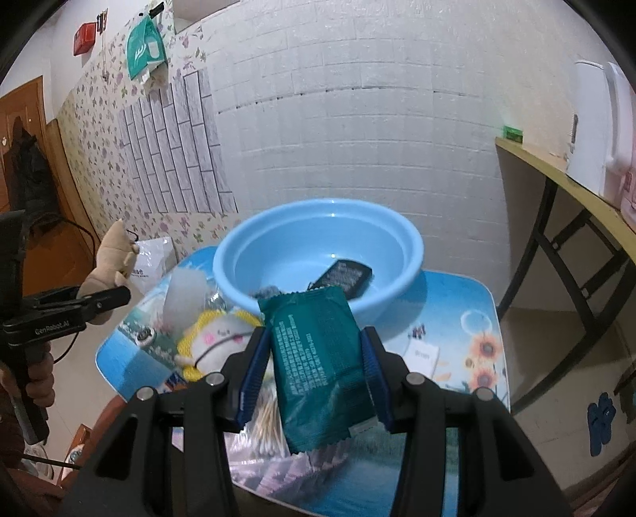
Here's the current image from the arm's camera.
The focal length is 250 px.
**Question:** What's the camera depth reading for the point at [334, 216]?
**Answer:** Around 388 mm.

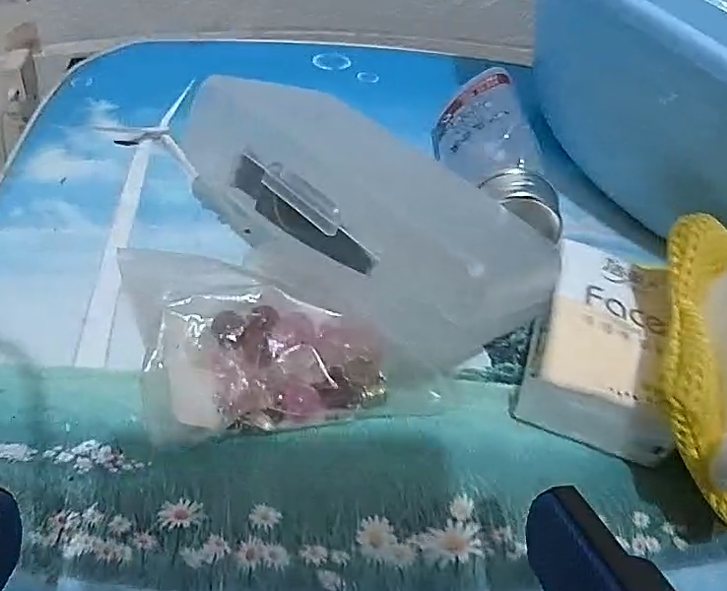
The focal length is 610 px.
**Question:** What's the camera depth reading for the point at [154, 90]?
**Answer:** Around 261 mm.

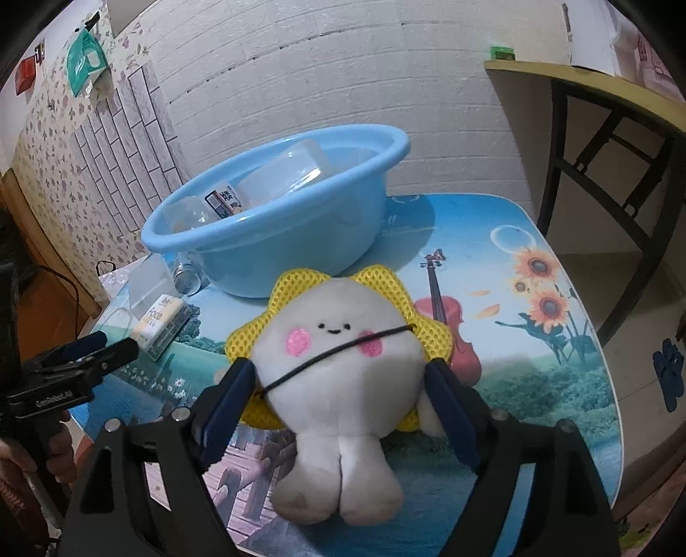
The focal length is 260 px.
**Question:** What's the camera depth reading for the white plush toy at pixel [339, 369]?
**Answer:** Around 91 mm.

